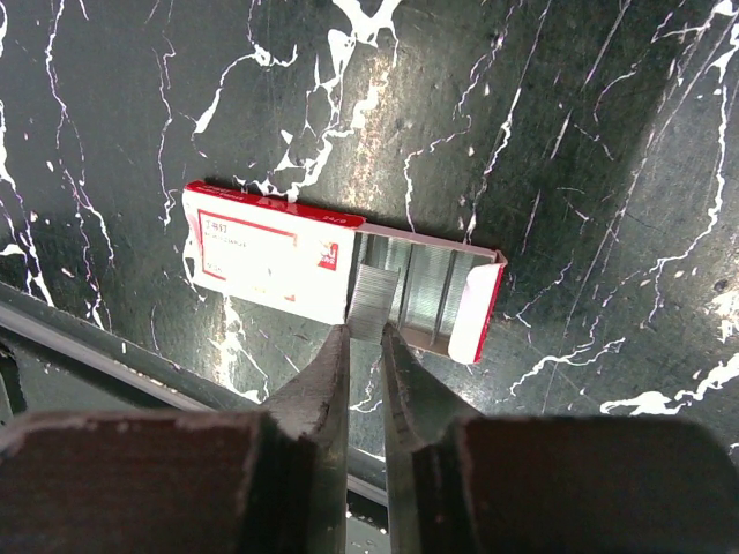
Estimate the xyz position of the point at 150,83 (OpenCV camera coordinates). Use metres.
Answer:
(-0.081, -0.072, 0.162)

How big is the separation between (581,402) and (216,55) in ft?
0.560

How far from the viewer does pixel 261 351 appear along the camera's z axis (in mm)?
199

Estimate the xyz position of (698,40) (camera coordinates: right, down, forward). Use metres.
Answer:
(0.077, -0.057, 0.106)

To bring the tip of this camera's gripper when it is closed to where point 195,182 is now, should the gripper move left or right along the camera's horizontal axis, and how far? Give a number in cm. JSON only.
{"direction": "left", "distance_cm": 6.4}

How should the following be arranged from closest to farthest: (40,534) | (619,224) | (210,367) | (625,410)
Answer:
(40,534)
(619,224)
(625,410)
(210,367)

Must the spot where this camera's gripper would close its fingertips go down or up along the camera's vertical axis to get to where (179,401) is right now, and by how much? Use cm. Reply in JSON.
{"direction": "down", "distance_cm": 4.8}

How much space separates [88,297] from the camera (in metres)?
0.225

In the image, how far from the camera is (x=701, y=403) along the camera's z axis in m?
0.141

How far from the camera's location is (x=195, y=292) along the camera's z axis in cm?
19.8

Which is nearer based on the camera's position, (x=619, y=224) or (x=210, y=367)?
(x=619, y=224)

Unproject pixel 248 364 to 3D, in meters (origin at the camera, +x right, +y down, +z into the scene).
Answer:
(-0.057, 0.037, 0.204)

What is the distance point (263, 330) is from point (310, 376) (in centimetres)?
9.9

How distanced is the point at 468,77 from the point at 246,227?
87 mm

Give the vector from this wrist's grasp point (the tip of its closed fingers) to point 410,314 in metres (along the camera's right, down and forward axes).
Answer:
(0.014, -0.008, 0.006)

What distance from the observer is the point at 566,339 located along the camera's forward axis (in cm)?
14.8

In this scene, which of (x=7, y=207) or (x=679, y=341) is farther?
(x=7, y=207)

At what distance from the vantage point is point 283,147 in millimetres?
155

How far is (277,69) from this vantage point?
0.472ft

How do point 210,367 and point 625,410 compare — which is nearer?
point 625,410

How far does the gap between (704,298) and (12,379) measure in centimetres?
35.5

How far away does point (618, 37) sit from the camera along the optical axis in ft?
0.365

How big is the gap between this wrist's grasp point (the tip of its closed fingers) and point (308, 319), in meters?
0.041

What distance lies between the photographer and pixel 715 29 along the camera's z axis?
105 mm

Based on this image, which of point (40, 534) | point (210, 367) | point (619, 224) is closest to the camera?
point (40, 534)

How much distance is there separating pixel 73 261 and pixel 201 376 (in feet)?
0.274

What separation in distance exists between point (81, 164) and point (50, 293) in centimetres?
8.5
